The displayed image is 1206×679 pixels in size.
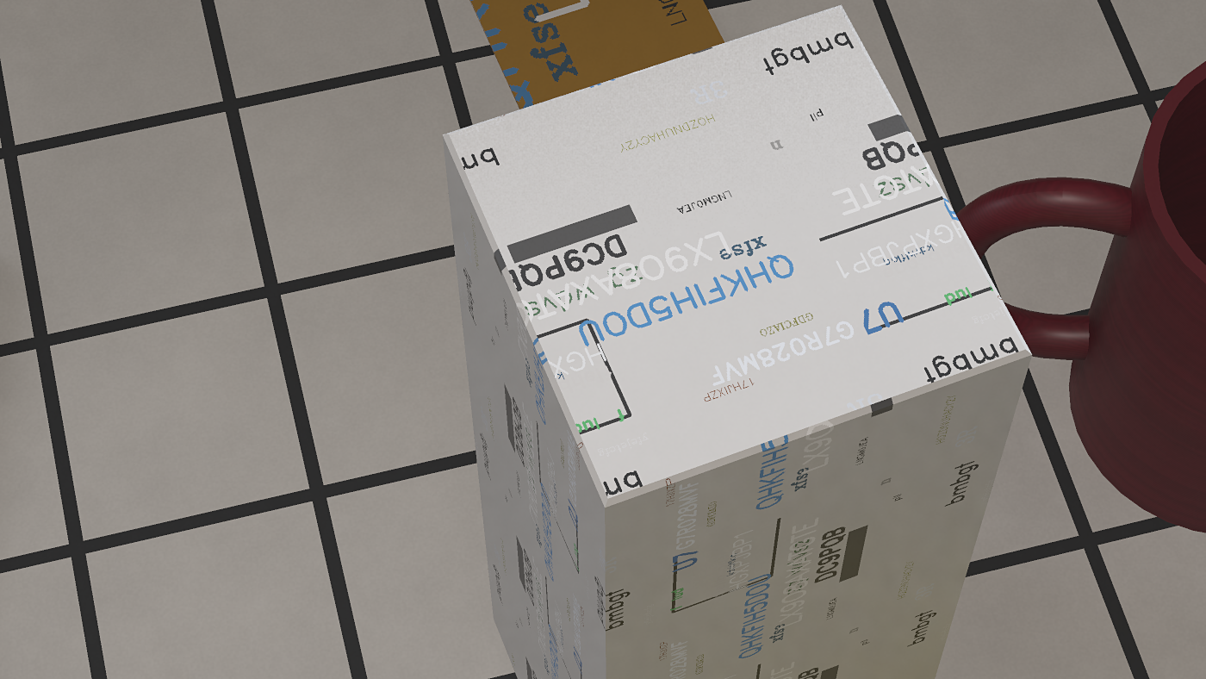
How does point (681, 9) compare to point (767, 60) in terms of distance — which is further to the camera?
point (681, 9)

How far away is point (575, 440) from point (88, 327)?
0.837 ft

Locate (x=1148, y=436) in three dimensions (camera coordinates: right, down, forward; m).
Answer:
(0.116, 0.021, 0.537)

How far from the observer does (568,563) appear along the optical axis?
407 mm

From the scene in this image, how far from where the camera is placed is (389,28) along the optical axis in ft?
2.053

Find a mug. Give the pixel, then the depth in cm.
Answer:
(1132, 308), 51.5 cm

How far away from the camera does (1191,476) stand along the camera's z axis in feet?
1.768

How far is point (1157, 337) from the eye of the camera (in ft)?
1.671

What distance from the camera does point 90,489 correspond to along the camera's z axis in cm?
56.4

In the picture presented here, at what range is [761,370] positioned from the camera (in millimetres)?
362

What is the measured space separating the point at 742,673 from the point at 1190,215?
18.8 centimetres

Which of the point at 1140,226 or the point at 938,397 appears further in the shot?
the point at 1140,226

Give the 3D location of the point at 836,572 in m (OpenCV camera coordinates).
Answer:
(0.038, 0.038, 0.408)

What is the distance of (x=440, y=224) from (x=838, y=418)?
253 millimetres

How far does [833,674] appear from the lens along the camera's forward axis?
0.450 m

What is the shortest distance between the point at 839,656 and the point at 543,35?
0.754 ft

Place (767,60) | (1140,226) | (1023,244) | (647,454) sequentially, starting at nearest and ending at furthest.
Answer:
(647,454) < (767,60) < (1140,226) < (1023,244)

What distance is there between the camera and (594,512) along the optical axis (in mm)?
363
